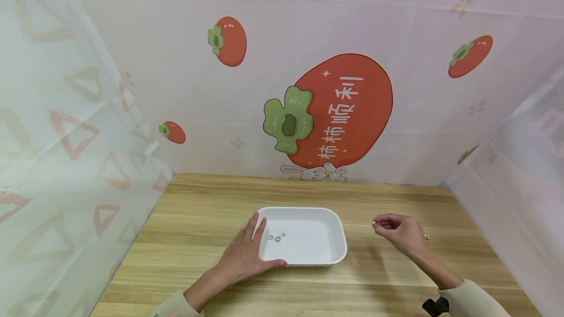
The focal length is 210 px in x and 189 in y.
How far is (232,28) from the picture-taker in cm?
37.7

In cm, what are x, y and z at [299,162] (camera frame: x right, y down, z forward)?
(4.0, 1.4, 67.1)

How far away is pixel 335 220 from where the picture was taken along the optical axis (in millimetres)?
565

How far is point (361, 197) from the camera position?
70.2 centimetres

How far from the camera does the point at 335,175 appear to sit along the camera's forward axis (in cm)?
73.3

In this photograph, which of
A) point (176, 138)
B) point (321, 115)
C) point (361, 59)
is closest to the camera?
point (361, 59)

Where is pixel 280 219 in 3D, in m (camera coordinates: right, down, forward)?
(-0.018, 0.194, 0.591)

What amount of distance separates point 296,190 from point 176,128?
42.5 centimetres

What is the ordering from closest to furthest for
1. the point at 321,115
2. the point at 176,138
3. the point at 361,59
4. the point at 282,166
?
the point at 361,59 → the point at 321,115 → the point at 176,138 → the point at 282,166

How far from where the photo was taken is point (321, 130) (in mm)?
576

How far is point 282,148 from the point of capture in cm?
62.3

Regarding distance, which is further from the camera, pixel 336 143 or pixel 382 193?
pixel 382 193

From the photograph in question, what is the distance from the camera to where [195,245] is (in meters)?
0.551

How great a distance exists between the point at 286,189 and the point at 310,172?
10.5 cm

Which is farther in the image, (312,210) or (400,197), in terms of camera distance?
(400,197)

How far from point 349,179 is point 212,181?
0.491 m

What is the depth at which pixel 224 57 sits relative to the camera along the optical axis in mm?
414

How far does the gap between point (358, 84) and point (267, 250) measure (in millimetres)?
524

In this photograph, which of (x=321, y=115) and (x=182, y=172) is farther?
(x=182, y=172)

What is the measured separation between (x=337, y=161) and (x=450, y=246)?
16.27 inches

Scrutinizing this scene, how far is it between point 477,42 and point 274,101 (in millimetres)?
441

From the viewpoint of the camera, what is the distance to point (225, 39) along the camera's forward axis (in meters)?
0.391

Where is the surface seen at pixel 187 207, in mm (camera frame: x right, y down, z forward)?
(-304, 165, 630)
